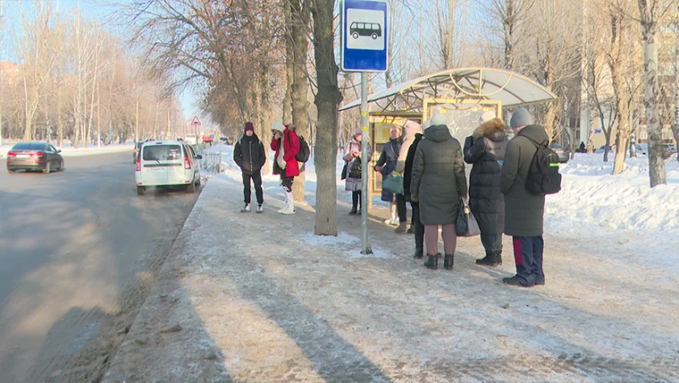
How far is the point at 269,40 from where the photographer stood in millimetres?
11859

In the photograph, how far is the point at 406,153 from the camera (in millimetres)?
7703

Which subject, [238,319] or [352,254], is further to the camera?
[352,254]

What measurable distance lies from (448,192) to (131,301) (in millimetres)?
3744

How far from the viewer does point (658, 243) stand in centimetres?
753

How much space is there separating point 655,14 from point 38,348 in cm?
1445

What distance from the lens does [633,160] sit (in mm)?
33844

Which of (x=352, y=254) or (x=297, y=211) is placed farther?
(x=297, y=211)

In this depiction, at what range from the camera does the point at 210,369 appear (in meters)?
3.47

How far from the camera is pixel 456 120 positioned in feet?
32.5

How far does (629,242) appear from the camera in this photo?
25.5 feet

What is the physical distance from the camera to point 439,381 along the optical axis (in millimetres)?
3270

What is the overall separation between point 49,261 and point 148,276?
5.87 feet

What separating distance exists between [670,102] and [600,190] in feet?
76.8

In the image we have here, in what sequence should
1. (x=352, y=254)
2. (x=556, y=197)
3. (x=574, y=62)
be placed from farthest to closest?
(x=574, y=62) → (x=556, y=197) → (x=352, y=254)

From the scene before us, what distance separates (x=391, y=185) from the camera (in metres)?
7.83

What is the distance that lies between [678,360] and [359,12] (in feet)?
16.9

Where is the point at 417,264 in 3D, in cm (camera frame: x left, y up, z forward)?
(-98, -91, 641)

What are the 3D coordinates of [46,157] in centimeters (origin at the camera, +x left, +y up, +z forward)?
(1344, 153, 2352)

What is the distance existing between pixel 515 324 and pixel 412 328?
2.88 ft

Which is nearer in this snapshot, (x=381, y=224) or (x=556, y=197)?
(x=381, y=224)

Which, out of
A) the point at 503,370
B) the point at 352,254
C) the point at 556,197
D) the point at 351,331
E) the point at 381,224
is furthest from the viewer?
the point at 556,197

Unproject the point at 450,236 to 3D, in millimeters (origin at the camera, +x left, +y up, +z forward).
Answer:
(-1326, -538, 6121)
